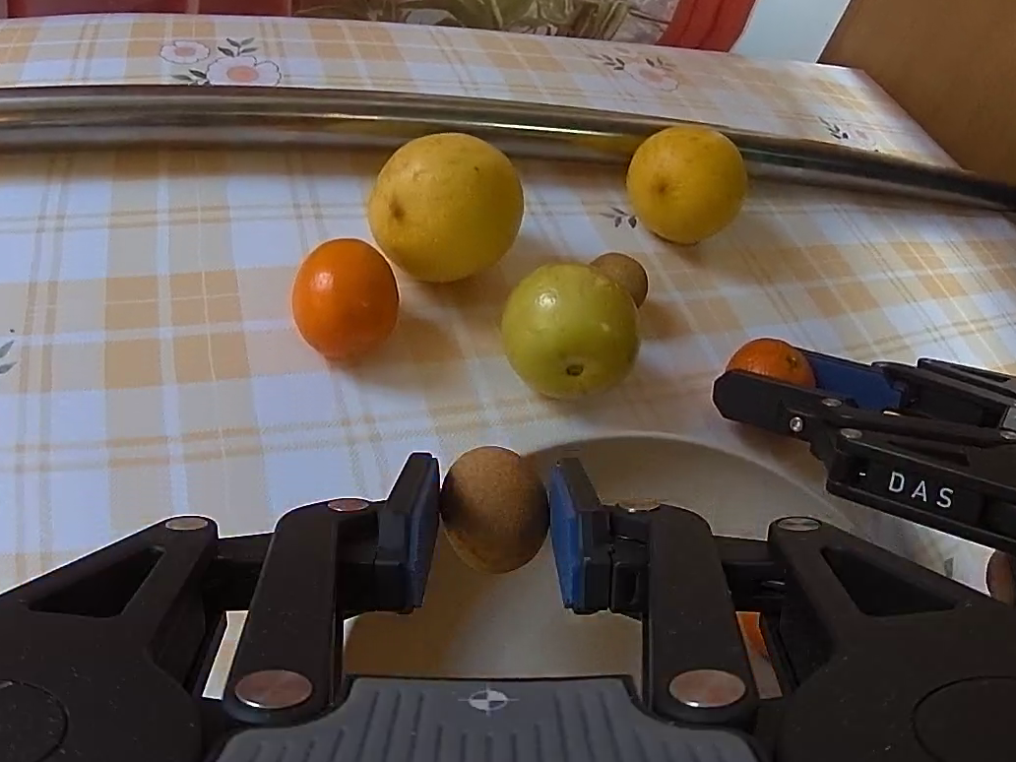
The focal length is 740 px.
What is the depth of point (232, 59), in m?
0.360
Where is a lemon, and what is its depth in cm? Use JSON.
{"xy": [445, 207], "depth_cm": 25.1}
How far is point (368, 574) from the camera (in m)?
0.097
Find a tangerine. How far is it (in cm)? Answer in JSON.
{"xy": [347, 291], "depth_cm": 23.3}
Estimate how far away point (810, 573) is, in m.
0.080
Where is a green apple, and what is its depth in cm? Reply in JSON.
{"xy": [571, 327], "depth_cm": 23.7}
